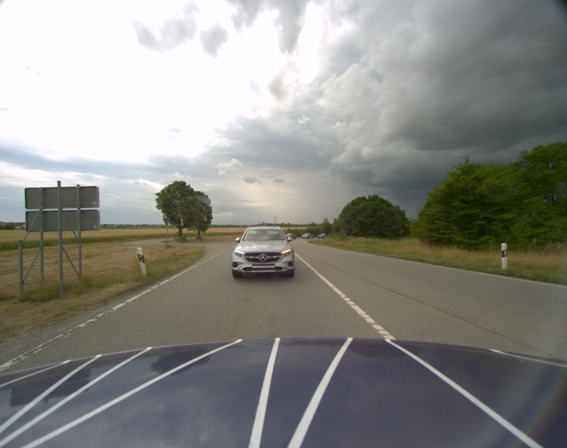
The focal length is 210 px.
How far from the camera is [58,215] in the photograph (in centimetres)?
531

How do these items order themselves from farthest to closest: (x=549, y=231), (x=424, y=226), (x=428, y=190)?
(x=428, y=190)
(x=424, y=226)
(x=549, y=231)

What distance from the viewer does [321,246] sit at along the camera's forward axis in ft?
73.4

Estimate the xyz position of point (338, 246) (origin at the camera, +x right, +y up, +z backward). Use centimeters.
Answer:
(581, -246, -2274)

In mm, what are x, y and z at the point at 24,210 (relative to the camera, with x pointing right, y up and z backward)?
(-7178, 369, -5734)

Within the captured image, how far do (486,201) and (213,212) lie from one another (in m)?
33.8

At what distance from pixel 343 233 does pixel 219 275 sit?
30320mm

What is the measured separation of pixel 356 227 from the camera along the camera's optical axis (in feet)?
107

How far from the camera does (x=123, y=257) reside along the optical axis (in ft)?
43.5

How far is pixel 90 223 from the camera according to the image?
18.8ft

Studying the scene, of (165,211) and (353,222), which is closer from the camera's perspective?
(165,211)

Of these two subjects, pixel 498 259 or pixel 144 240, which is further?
pixel 144 240

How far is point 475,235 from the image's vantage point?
1508 cm

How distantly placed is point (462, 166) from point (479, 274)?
1131 centimetres

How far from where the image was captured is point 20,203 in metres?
5.69

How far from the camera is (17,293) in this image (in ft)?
18.4

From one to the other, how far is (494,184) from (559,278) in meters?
8.95

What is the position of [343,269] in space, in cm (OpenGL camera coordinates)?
(239, -185, -863)

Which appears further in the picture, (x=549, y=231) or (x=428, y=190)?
(x=428, y=190)

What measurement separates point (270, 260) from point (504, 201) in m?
17.3

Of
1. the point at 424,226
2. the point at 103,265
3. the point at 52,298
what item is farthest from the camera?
the point at 424,226

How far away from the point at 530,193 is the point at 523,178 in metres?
1.47

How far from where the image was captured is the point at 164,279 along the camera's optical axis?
270 inches
